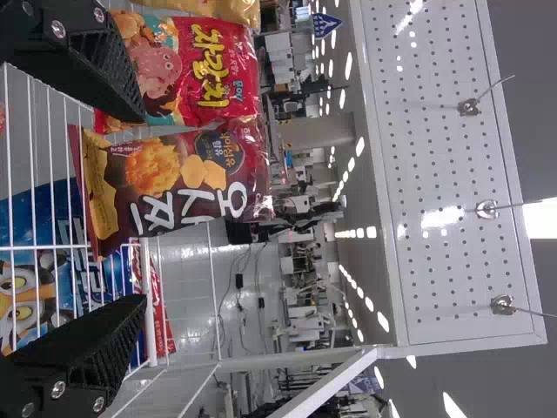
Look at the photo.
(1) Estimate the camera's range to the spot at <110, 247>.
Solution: Depth: 0.39 meters.
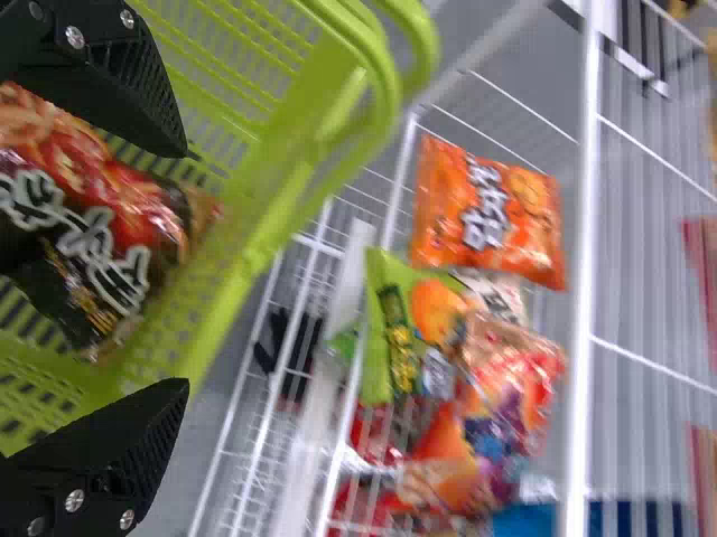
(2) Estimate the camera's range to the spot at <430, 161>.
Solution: Depth: 0.55 meters.
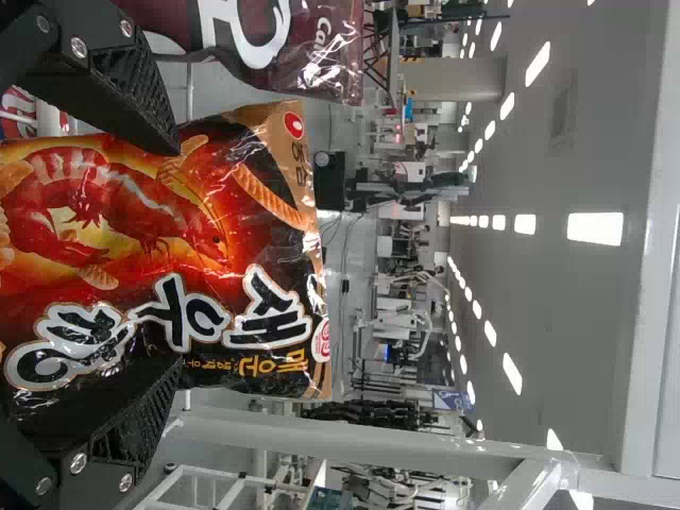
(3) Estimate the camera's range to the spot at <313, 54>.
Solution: Depth: 0.22 meters.
